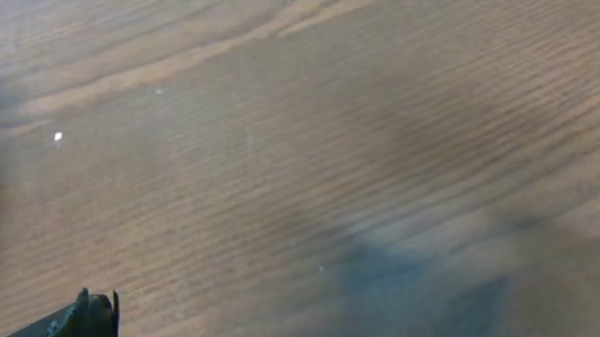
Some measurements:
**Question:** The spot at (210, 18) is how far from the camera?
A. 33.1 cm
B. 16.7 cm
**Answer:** A.

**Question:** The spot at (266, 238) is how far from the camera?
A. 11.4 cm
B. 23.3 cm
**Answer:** B.

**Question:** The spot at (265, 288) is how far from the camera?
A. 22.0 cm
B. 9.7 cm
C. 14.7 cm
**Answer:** A.

